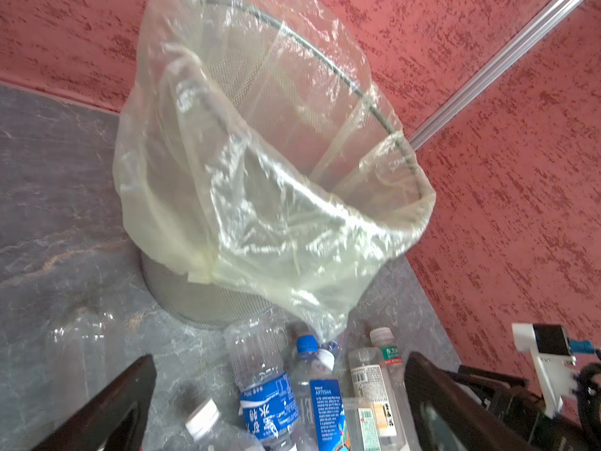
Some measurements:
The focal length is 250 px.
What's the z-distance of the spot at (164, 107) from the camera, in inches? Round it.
5 in.
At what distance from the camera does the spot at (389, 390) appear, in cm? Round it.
40 cm.
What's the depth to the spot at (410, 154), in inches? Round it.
12 in.
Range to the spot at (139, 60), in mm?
141 mm.
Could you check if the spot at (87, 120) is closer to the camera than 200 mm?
Nope.
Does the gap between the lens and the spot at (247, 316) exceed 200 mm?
Yep.
